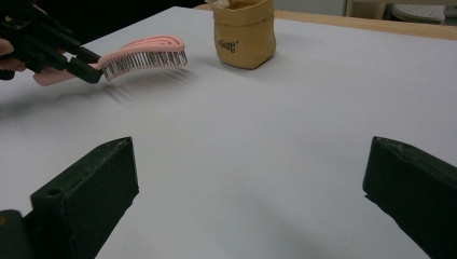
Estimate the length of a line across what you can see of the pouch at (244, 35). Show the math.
Real size ≈ 7.6 cm
Endpoints: (215, 35), (274, 35)
Apparent size = 274 - 215 = 59 px
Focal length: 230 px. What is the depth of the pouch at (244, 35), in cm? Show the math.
Distance = focal length * real size / apparent size = 230 * 7.6 / 59 = 29.6 cm
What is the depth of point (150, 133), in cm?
24.9
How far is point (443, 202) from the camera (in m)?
0.064
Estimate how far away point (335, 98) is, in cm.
23.7
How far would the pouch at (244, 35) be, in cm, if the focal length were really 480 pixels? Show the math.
Distance = focal length * real size / apparent size = 480 * 7.6 / 59 = 61.8 cm
